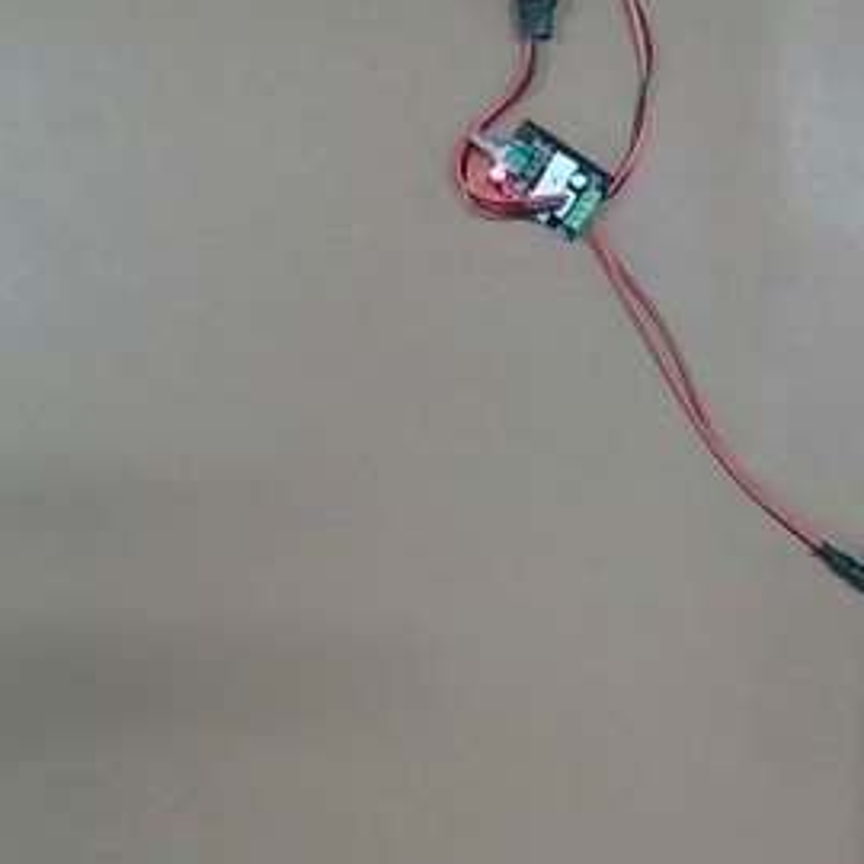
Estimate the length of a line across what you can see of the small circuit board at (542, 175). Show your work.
Physical size ≈ 4.8 cm
Endpoints: (506, 149), (592, 210)
Size in pixels = sqrt((592 - 506)^2 + (210 - 149)^2) = 105 px
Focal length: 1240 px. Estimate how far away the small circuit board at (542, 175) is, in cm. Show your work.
Depth = focal length * physical size / size in pixels = 1240 * 4.8 / 105 = 56.7 cm
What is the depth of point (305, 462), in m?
0.589
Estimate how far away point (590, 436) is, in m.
0.592
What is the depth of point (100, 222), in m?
0.571
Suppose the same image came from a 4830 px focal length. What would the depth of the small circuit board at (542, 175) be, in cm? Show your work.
Depth = focal length * physical size / size in pixels = 4830 * 4.8 / 105 = 220.8 cm
